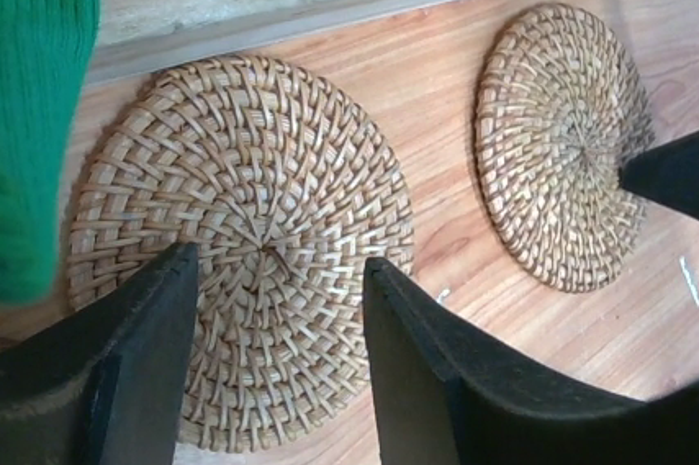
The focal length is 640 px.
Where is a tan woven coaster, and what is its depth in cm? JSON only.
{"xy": [244, 158], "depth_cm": 16.8}
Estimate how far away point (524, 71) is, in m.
0.227
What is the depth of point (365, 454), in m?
0.183
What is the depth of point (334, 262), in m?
0.175
